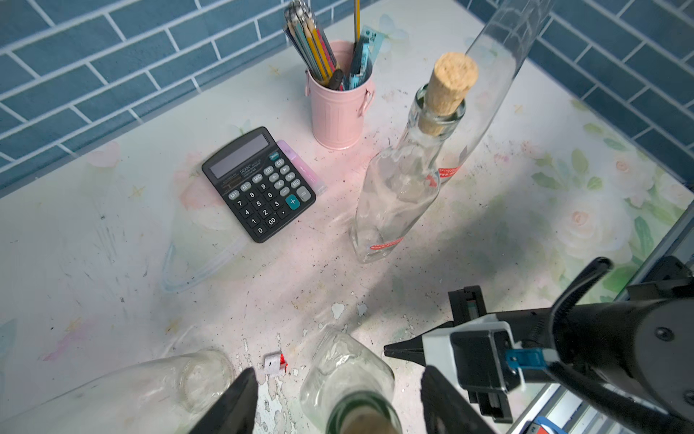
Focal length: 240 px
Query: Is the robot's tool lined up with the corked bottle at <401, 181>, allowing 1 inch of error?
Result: No
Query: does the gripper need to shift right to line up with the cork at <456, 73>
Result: Yes
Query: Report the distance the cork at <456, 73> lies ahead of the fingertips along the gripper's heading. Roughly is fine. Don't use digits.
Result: Three inches
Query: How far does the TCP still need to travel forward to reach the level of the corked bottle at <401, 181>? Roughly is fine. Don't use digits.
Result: Five inches
